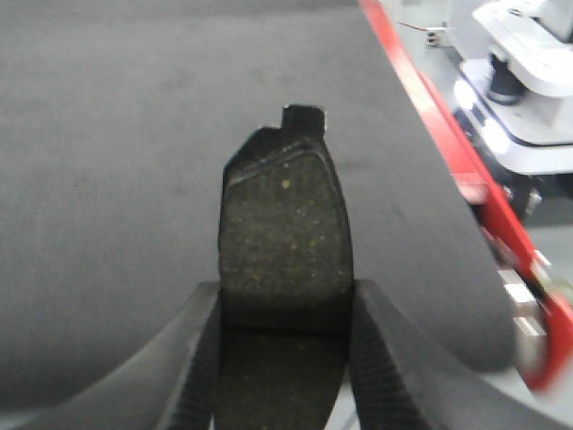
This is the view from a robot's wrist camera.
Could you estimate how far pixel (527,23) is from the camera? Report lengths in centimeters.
~142.6 cm
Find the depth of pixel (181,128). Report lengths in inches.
~21.8 in
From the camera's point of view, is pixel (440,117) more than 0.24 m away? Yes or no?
Yes
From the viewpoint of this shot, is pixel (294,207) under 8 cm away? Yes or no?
No
